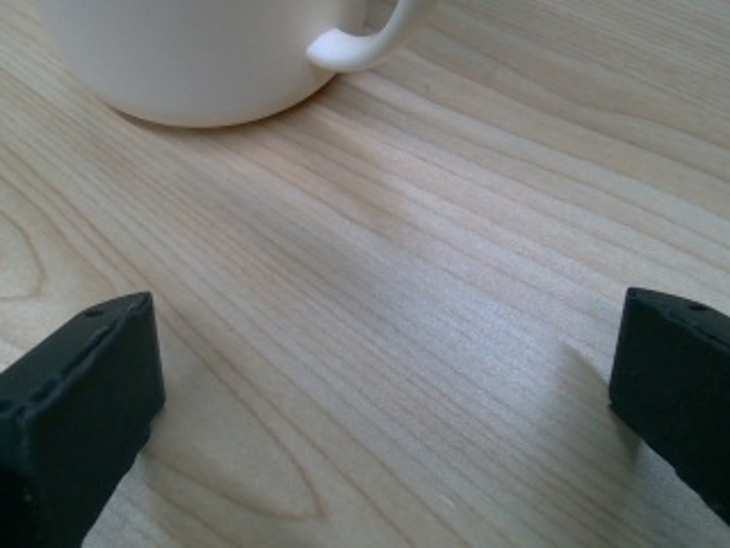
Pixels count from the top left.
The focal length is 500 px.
Operator: Which is closest to the camera between the point at [514, 396] and the point at [96, 359]?
Robot: The point at [96, 359]
Operator: Out of the point at [468, 309] and the point at [427, 60], which one is the farther away?
Robot: The point at [427, 60]
Operator: How much distance separates the camera from the point at [576, 355]?
Robot: 10.4 cm
